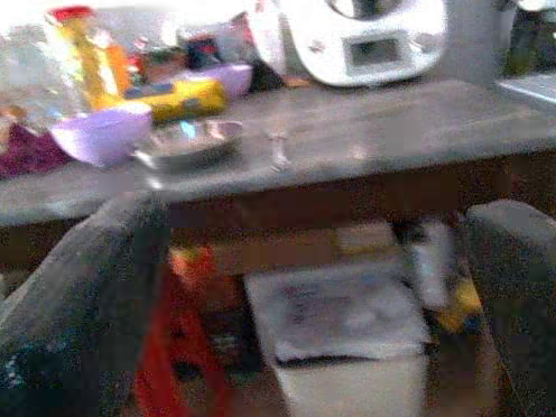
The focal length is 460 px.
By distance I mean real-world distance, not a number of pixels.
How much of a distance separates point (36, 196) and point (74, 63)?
1.919 ft

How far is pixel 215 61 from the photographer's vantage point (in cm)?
104.6

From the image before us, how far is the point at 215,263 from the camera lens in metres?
1.113

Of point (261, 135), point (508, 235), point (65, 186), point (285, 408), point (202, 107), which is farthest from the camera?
point (285, 408)

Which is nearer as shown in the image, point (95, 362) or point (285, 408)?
point (95, 362)

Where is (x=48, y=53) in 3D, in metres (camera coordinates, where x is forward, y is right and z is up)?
(1.056, -0.535, 0.363)

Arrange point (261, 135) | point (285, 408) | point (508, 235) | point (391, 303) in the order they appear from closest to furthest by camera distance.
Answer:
point (508, 235) → point (261, 135) → point (391, 303) → point (285, 408)

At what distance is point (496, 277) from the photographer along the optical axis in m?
0.090

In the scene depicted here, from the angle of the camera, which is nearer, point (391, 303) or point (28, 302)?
point (28, 302)

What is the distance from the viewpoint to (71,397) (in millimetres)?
62

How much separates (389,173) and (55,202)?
39.3cm

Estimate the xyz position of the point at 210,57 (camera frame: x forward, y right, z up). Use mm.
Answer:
(1044, -156, 347)

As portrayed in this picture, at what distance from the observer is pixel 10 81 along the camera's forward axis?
1.095 meters

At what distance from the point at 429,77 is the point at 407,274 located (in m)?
0.442

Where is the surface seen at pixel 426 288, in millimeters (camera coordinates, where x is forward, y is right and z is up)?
(997, 325, -175)

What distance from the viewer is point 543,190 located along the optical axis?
0.534 metres

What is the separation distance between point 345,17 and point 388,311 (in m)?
0.589

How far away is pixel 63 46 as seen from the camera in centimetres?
101.5

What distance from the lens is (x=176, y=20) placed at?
43.09 inches

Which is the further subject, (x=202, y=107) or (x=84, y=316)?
(x=202, y=107)

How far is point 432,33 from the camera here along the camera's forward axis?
829 millimetres

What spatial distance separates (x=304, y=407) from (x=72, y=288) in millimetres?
998

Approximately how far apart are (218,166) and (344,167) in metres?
0.156
